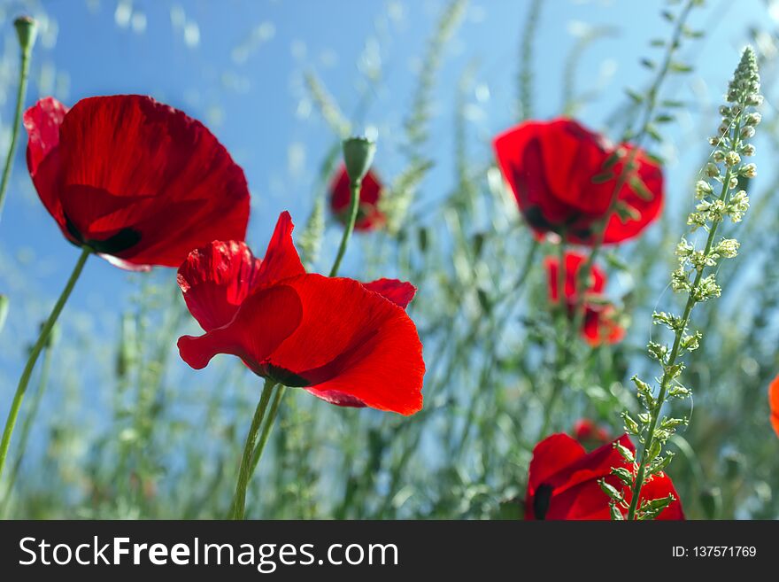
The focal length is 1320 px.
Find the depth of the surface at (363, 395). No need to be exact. about 37 cm
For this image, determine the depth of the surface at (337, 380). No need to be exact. about 38 cm
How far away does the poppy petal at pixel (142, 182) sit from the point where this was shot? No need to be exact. about 41 cm
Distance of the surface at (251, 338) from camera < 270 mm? nope
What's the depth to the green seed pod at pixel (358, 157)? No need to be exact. about 41 cm
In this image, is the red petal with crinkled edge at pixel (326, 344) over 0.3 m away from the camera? yep
